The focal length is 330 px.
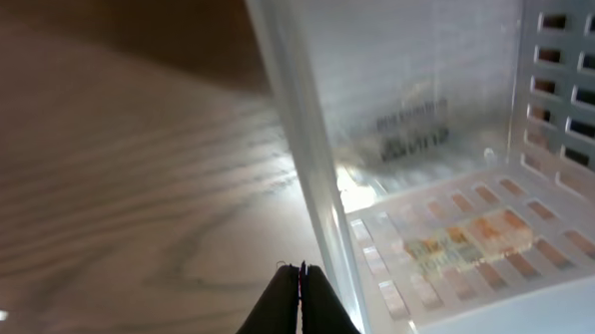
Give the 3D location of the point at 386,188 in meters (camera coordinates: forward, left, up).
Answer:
(0.176, -0.048, -0.012)

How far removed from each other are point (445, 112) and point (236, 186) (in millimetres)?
111

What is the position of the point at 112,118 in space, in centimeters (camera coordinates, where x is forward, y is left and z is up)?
(13.9, 8.0, 2.1)

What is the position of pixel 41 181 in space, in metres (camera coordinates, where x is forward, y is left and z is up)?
(0.147, 0.118, -0.007)

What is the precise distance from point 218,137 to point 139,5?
60 millimetres

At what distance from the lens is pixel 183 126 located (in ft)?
0.478

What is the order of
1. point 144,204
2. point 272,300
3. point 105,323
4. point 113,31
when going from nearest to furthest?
point 272,300 → point 113,31 → point 144,204 → point 105,323

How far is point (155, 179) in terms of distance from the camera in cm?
15.6

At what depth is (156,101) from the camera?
0.139 meters

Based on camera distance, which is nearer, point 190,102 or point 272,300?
point 272,300

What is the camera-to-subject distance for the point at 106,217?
161mm

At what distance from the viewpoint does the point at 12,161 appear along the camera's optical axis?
141 mm

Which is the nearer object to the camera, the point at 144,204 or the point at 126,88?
the point at 126,88

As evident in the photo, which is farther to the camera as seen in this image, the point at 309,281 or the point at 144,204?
the point at 144,204

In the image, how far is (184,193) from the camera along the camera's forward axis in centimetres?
16.1

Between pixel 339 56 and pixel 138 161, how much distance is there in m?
0.103

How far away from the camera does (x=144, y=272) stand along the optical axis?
180mm

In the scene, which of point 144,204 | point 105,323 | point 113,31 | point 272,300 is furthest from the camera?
point 105,323

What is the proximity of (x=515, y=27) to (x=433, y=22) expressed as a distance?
0.037 meters

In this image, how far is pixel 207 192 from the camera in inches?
6.42

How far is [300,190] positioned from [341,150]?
0.099 feet

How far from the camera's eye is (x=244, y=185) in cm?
16.5

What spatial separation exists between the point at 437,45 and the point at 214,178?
0.121 meters
